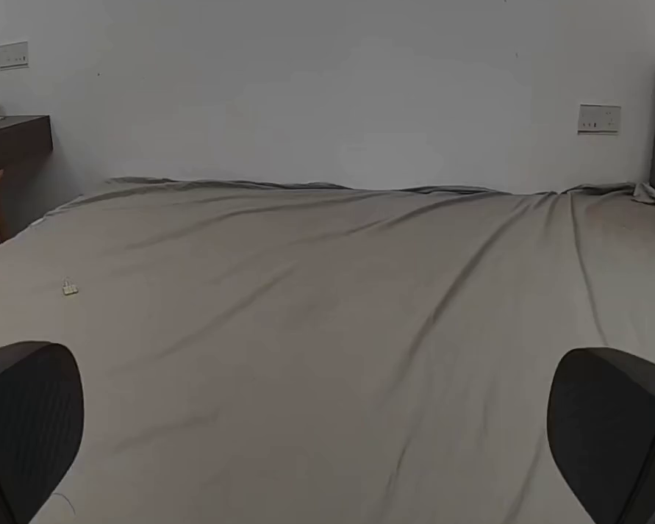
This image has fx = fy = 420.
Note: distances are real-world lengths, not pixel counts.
Question: Please estimate how far the spot at x=120, y=394 lies from the spot at x=256, y=225.
Answer: 611 mm.

Question: Is it more than 1000 mm from the camera to the spot at x=466, y=331? (yes/no)
Answer: No.

Question: How far from the camera would you say the spot at x=569, y=178 is?
Answer: 1290 mm.

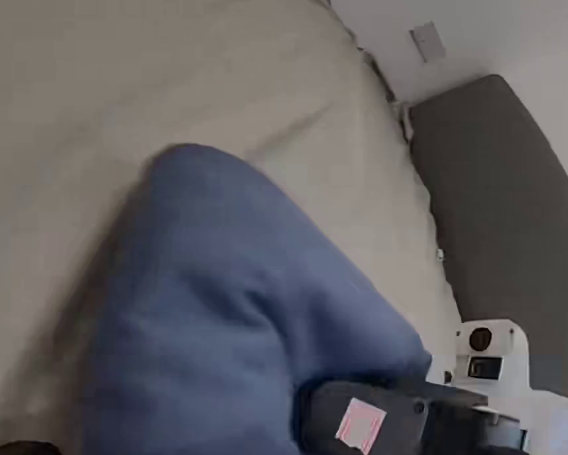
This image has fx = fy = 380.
Question: Please estimate how far the spot at x=433, y=225 lies from the spot at x=47, y=113.
Answer: 1094 mm.

Question: Is it more than 200 mm from the camera to the spot at x=102, y=59? (yes/no)
Answer: No.

Question: How far from the camera would you say the spot at x=433, y=225 is?
Answer: 1069 mm.

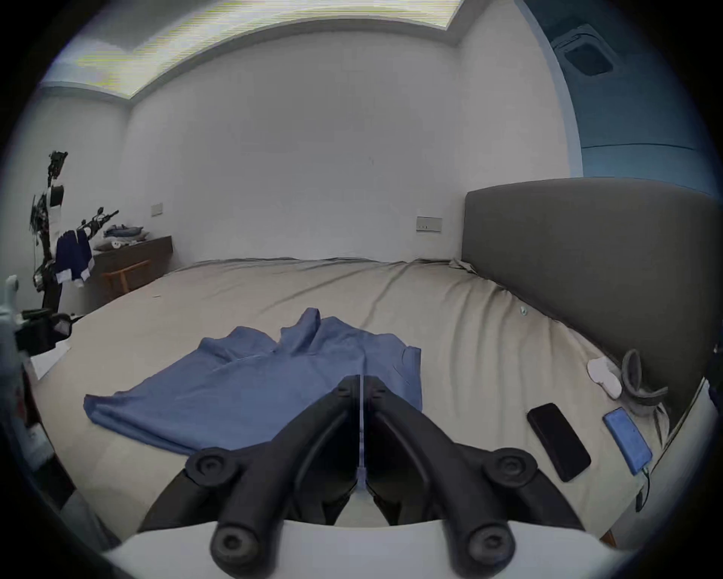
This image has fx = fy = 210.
Question: Please estimate how far the spot at x=255, y=211 lies from the spot at x=459, y=415.
Answer: 1515 mm.

Question: Is it more than 300 mm from the camera to the spot at x=470, y=342? (yes/no)
Answer: Yes.

Question: How far from the camera would you say the spot at x=379, y=283 is?
Answer: 905 mm.

